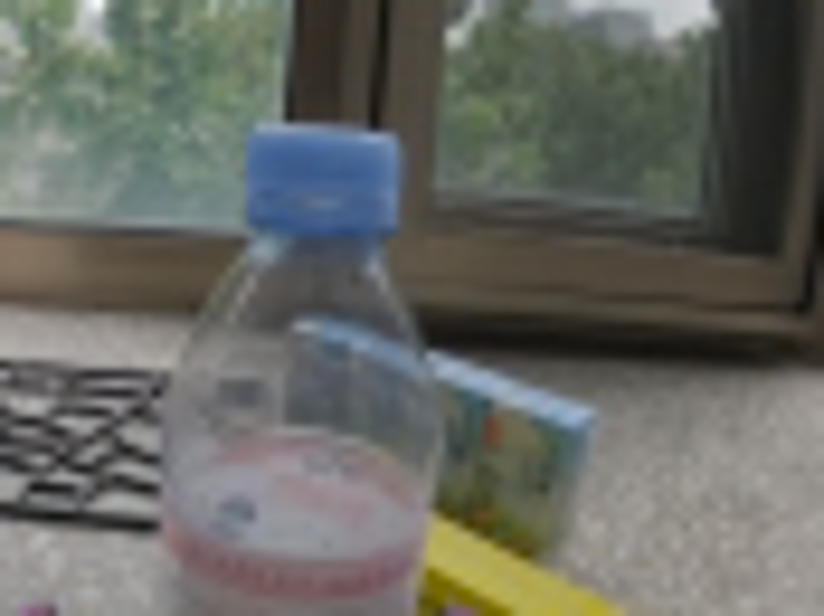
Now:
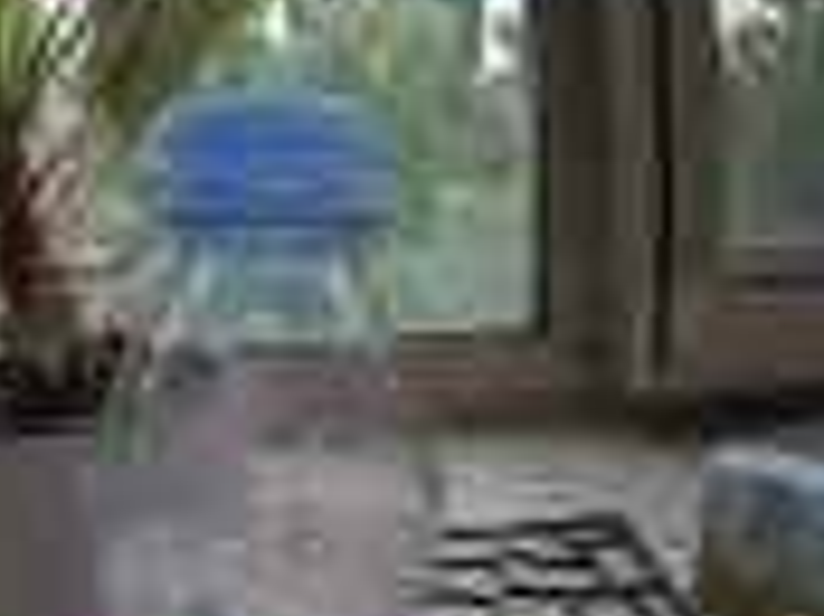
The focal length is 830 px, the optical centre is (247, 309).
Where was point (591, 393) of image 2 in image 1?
hidden
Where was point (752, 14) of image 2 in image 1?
out of view
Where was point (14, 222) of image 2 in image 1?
out of view
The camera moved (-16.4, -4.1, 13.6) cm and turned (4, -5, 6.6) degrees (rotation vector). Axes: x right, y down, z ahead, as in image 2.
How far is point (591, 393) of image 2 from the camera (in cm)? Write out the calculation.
Match in image 1: hidden, so can't triangulate
Estimated depth ≈ 71.0 cm
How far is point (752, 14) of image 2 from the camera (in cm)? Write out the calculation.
Match in image 1: out of view, so can't triangulate
Estimated depth ≈ 63.5 cm
